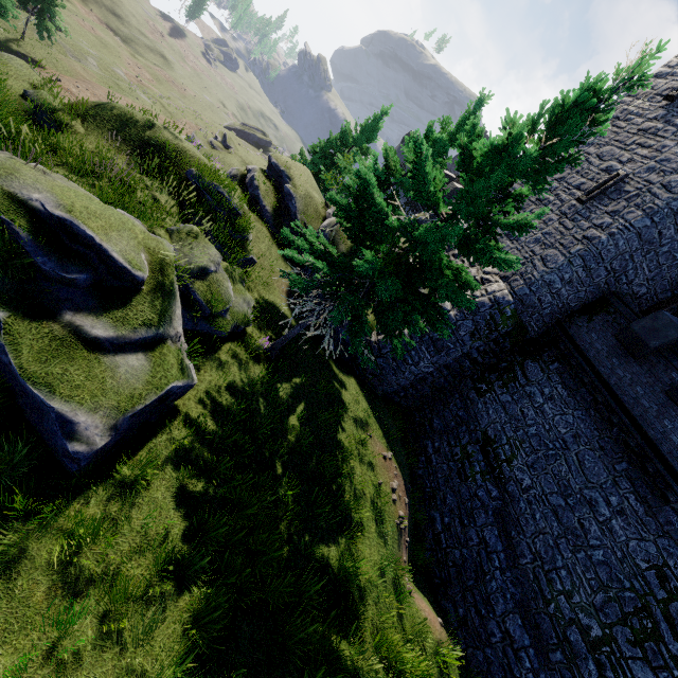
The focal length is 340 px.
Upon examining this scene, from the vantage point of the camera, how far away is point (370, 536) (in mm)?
10750

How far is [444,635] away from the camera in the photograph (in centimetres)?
1148

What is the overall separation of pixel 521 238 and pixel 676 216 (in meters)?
5.77

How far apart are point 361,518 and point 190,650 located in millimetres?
6103

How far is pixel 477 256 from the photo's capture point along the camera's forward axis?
30.0 ft

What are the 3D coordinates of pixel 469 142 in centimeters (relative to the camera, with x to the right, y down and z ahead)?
(321, -481, 830)

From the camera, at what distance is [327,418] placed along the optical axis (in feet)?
42.1

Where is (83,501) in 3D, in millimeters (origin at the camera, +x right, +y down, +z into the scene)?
(-4832, 3071, 6402)

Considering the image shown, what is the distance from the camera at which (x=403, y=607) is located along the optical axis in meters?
10.5

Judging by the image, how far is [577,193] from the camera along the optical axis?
1694 cm

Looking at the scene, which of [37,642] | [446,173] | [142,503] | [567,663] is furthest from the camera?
[446,173]

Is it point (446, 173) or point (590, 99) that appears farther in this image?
point (446, 173)

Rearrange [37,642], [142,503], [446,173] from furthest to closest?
[446,173], [142,503], [37,642]

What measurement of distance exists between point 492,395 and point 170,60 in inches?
3605

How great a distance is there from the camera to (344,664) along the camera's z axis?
24.4ft

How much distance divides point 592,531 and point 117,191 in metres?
19.9

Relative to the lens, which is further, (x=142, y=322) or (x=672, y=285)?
(x=672, y=285)

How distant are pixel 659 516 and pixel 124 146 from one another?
23.7 m

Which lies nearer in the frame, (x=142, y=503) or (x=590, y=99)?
(x=142, y=503)

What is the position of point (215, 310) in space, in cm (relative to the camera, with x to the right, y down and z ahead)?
(-397, -90, 1091)

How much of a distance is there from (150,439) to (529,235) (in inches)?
742

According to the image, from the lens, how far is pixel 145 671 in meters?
5.30

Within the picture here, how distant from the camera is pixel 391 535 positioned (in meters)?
11.6
